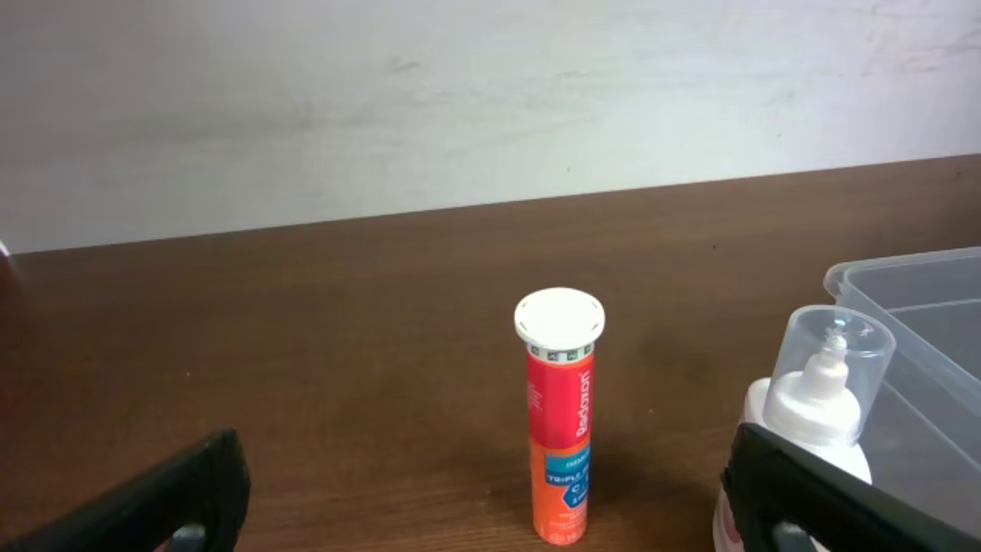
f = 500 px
Where does the white bottle sit laterally compared with the fingertips? Roughly is fine.
right 12 cm
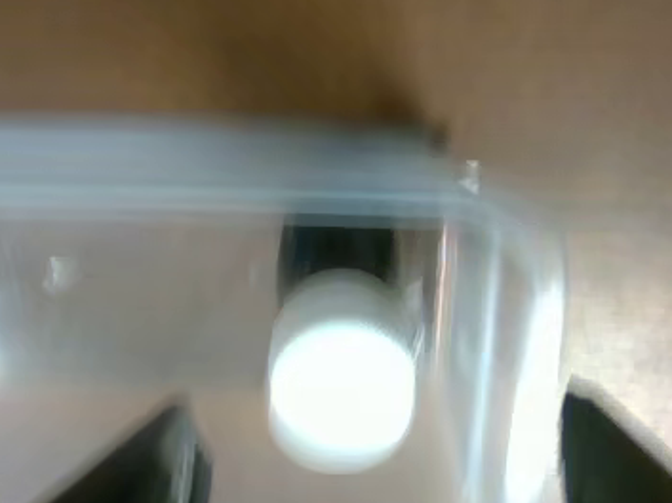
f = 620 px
Where does the container near (19, 275) sit laterally compared with the fingertips? Roughly is fine.
left 13 cm
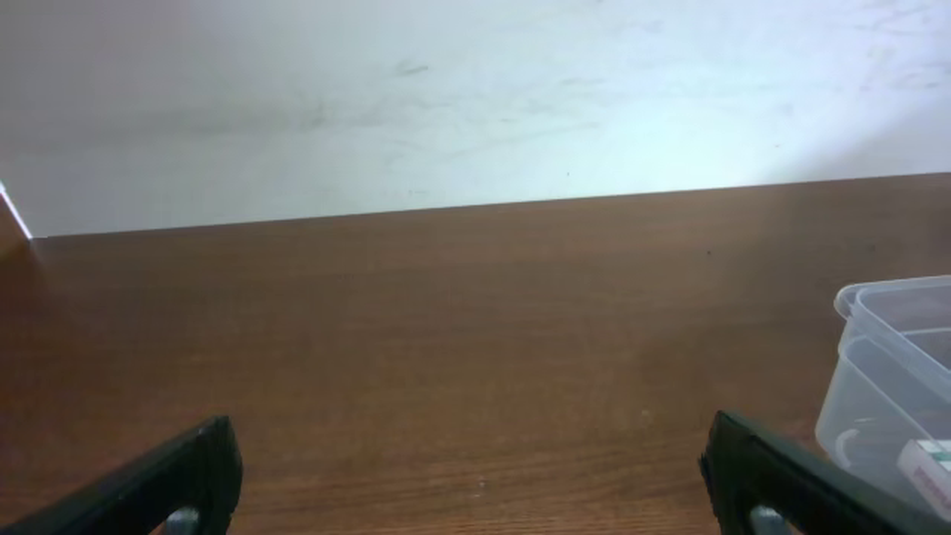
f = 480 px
Where does the container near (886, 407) sit laterally compared with the fingertips? Roughly is fine.
right 22 cm
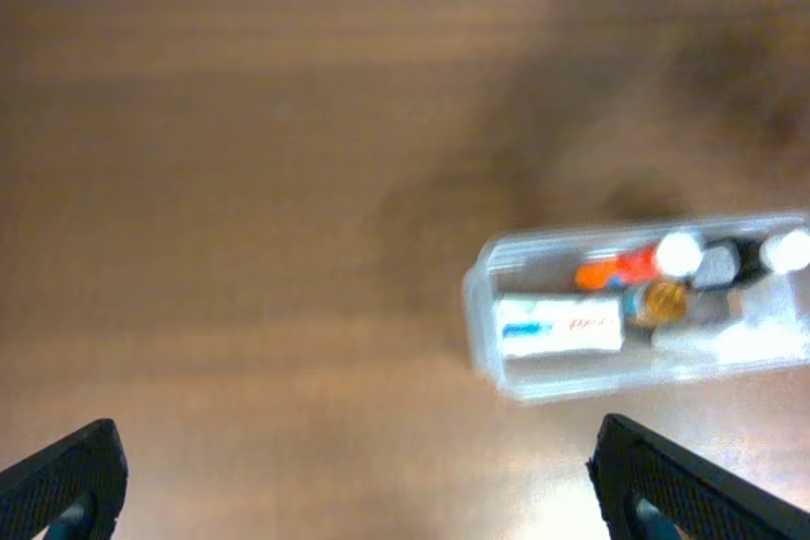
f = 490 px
Where does the container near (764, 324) sit laterally compared with the fingertips? Roughly is fine.
right 33 cm
